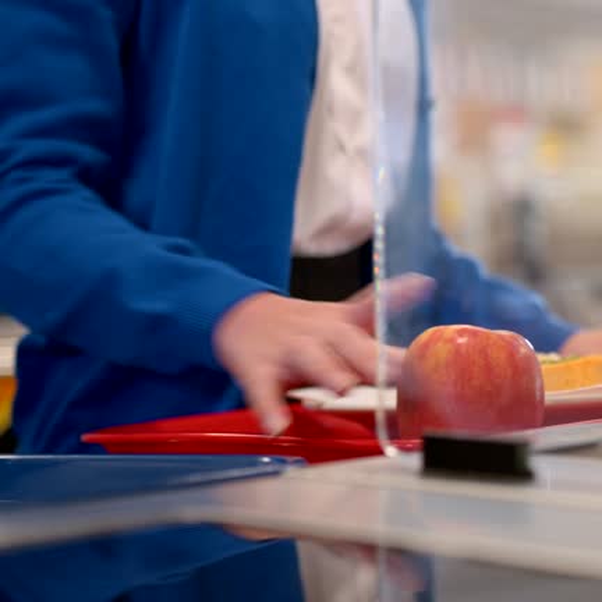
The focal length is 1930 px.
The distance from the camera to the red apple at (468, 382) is 111.9 centimetres.
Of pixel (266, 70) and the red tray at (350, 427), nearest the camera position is the red tray at (350, 427).
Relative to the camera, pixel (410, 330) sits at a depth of 113.1 centimetres.
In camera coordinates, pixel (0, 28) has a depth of 143.8 centimetres.
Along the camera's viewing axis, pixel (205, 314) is 134.8 centimetres out.
